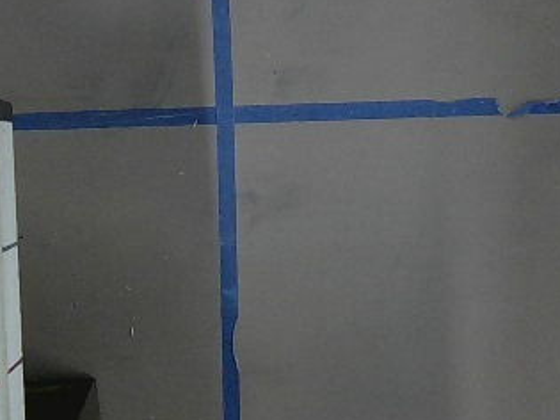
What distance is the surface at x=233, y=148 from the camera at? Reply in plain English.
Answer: It's 47cm away.
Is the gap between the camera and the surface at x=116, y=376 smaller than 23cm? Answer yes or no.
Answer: No
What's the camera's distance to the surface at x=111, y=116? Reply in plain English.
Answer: Somewhere near 46cm.
